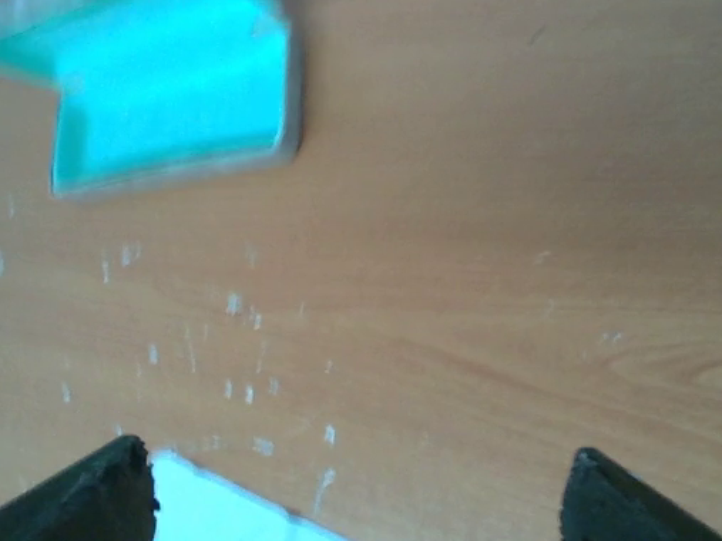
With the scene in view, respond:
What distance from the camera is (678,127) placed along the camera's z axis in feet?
0.658

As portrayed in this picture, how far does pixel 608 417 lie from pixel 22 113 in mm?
397

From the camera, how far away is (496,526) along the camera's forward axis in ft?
0.671

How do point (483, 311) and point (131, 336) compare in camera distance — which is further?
point (131, 336)

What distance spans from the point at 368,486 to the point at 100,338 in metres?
0.175

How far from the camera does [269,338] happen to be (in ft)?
0.851

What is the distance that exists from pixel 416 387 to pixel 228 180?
14.3 cm

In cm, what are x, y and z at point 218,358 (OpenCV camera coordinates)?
(-6.9, 4.3, 27.0)

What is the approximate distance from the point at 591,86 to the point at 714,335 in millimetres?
102

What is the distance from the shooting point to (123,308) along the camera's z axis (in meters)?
0.302

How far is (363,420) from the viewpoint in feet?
0.765

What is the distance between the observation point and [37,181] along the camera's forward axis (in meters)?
0.353

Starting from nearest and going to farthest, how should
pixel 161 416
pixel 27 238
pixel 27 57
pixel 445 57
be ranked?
1. pixel 445 57
2. pixel 161 416
3. pixel 27 57
4. pixel 27 238

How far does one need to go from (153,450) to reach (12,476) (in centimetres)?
11.2

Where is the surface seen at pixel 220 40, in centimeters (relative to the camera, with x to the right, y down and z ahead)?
(-7.1, -11.6, 28.0)

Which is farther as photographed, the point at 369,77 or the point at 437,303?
the point at 369,77

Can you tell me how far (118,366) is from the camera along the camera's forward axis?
297mm

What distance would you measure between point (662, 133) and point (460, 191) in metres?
0.076

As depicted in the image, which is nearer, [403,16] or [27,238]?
[403,16]

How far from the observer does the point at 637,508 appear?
0.072m

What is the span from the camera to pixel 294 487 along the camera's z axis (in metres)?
0.241

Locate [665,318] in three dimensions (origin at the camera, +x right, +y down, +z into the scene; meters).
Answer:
(0.105, 0.016, 0.192)

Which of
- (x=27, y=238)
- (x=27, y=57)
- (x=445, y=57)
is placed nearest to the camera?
(x=445, y=57)
